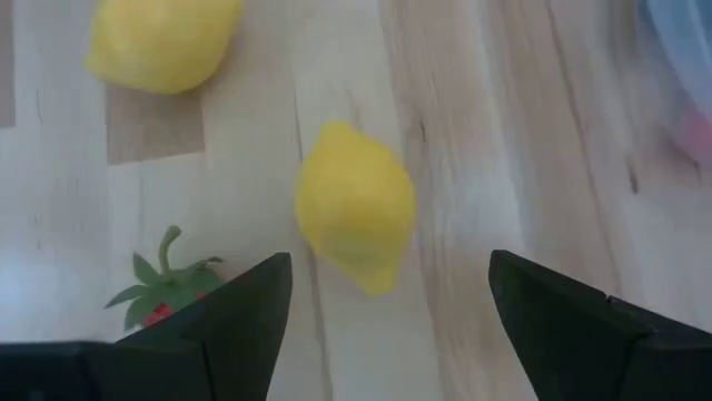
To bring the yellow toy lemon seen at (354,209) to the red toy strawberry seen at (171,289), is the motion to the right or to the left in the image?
Left
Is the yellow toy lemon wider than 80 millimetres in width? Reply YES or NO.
NO
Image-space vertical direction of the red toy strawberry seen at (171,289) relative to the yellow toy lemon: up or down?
Down
